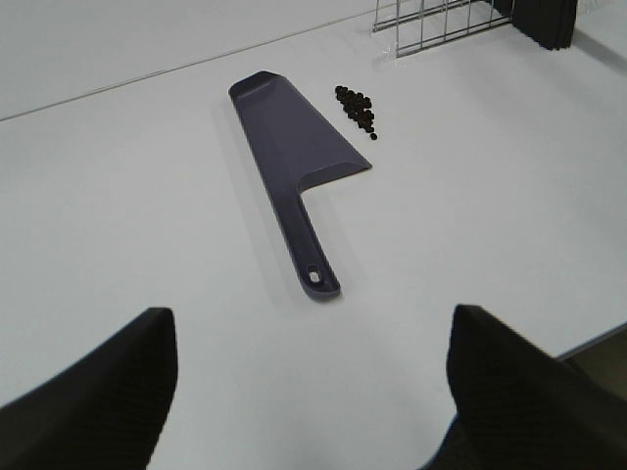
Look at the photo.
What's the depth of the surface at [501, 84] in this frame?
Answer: ~60.5cm
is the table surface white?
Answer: yes, the table surface is white.
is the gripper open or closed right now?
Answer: the gripper is open.
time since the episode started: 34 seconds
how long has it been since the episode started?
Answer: 34 seconds
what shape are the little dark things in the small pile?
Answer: small and roundish
